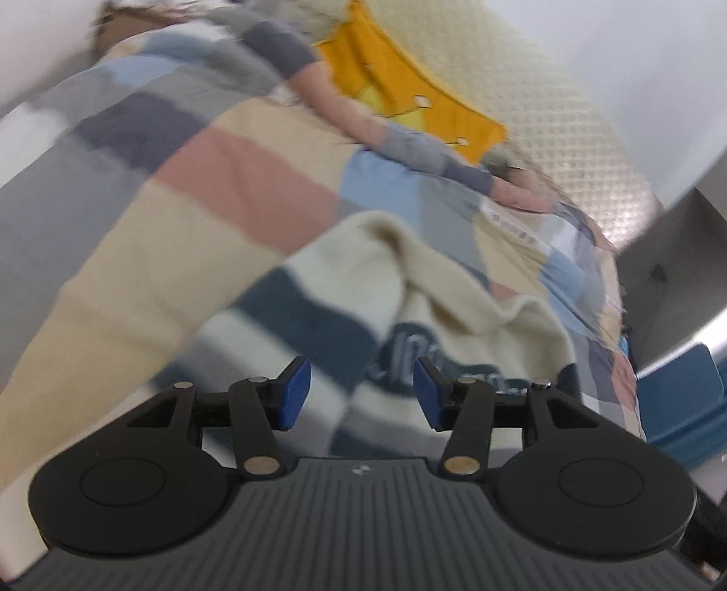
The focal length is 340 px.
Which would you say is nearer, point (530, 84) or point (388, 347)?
point (388, 347)

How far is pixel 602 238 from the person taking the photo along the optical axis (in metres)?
1.09

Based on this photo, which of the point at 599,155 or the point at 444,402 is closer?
the point at 444,402

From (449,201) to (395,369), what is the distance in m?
0.51

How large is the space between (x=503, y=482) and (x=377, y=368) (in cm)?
29.3

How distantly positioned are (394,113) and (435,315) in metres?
0.64

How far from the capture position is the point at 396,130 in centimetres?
72.7

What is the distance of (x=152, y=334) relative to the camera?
244 millimetres

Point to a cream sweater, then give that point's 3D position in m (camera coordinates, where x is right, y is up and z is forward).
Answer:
(364, 282), at (-0.001, 0.004, 0.376)

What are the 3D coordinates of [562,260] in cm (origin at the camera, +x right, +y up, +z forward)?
(54.4, 6.9, 83.1)

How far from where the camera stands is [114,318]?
22.9 cm

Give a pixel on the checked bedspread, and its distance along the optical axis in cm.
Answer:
[182,196], 34.5 cm

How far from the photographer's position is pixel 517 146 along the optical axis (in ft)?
3.59

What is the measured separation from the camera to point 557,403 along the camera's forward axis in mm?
85

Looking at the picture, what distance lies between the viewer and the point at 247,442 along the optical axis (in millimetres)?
68

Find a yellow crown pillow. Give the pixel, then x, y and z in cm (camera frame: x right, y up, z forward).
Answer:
(409, 91), at (12.8, 56.4, 87.3)

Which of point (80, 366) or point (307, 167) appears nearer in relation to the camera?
point (80, 366)

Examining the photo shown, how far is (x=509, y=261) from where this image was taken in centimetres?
75.9

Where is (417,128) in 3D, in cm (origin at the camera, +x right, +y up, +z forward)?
(14.3, 42.9, 85.8)

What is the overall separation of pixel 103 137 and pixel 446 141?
2.771 ft

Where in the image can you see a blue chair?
[677,409]
